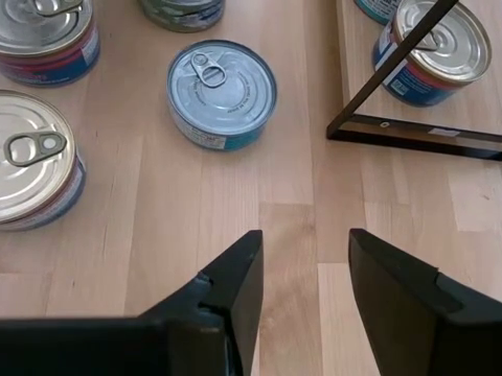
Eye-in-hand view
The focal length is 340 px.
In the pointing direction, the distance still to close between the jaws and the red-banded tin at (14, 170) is 9.7 cm.
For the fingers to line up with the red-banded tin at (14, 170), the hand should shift 16.6 cm to the left.
